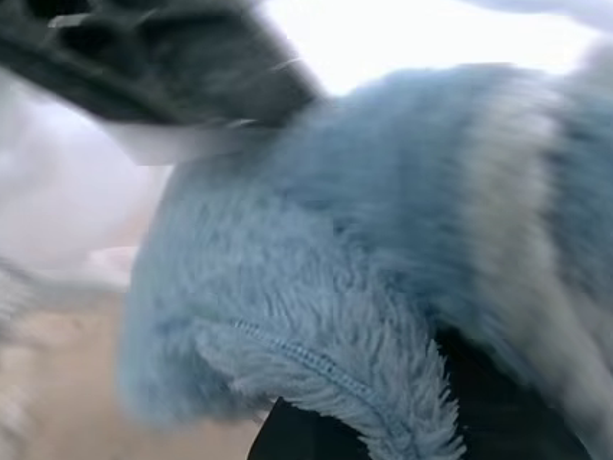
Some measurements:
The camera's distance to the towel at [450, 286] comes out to 6.4 cm.
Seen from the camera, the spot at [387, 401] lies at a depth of 5.9 cm.
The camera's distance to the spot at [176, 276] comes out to 7.5 cm.
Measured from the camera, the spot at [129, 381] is 8.0 cm away.
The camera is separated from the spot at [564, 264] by 6.4 cm.
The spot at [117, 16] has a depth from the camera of 7.3 cm.
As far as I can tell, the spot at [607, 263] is 6.4 cm from the camera.
